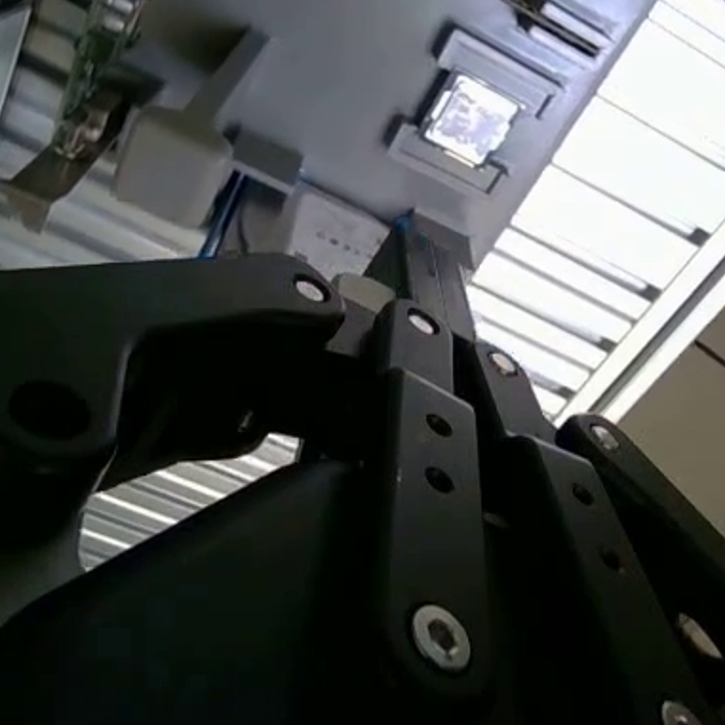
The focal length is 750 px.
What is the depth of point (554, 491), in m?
0.09
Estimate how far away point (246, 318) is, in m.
0.10
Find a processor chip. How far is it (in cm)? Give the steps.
Position in the image: (472, 117)
Edges: (434, 103), (504, 138)
Apparent span = sqrt((504 - 434)^2 + (138 - 103)^2) = 78 px
Physical span ≈ 3.6 cm
Distance = focal length * physical span / apparent span = 750 * 3.6 / 78 = 34.6 cm
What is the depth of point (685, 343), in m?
0.42
